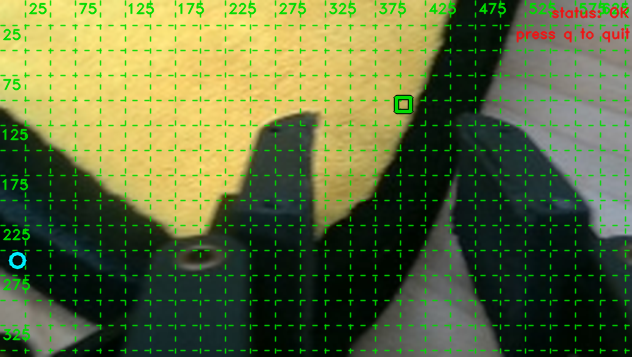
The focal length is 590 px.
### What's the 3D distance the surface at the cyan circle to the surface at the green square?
Just about 90 mm.

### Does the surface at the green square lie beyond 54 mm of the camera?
yes

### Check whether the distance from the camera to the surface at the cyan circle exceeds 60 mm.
yes

